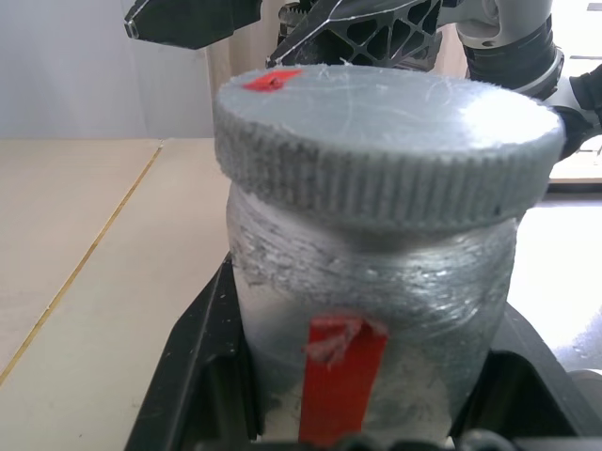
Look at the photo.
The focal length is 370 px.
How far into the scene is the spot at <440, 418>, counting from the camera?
6.3 cm

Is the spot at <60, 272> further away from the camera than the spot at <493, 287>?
yes

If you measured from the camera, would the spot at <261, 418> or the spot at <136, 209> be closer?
the spot at <261, 418>

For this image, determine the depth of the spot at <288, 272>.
5.5 cm

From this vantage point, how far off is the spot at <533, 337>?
6.3 cm

